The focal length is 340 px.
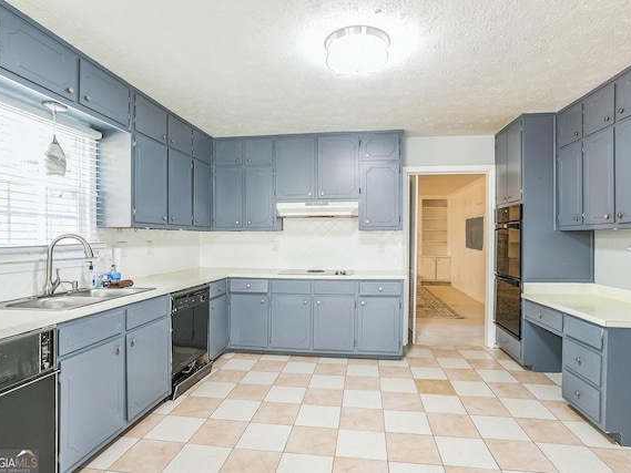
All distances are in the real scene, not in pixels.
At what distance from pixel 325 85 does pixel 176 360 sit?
2.47 metres

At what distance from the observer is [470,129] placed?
12.0 feet

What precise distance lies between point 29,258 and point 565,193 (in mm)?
4162

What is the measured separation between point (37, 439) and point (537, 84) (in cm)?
376

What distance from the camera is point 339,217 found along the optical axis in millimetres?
4104

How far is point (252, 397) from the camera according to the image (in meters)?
2.75

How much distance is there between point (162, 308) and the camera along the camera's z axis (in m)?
2.61

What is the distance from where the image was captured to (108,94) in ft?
8.04

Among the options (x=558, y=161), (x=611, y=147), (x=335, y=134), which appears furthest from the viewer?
(x=335, y=134)

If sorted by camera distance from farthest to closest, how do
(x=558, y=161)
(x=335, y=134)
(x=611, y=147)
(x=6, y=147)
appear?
(x=335, y=134) > (x=558, y=161) > (x=611, y=147) > (x=6, y=147)

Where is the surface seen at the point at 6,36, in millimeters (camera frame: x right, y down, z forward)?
(-1559, -1012, 1767)

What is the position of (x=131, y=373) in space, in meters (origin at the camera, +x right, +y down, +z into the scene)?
(-1.20, 0.90, 2.26)

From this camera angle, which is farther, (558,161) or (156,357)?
(558,161)

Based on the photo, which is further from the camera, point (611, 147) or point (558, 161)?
point (558, 161)

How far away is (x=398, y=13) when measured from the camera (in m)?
1.76

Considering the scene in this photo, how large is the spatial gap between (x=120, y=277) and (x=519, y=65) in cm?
334

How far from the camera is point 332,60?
2.07m

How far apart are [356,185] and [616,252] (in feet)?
7.78

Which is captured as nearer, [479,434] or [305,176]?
[479,434]

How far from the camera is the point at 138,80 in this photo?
8.50 feet

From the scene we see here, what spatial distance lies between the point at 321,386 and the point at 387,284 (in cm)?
118

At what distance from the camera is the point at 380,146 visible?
3734 millimetres

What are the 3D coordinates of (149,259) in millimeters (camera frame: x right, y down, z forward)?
(-1651, 232, 3452)
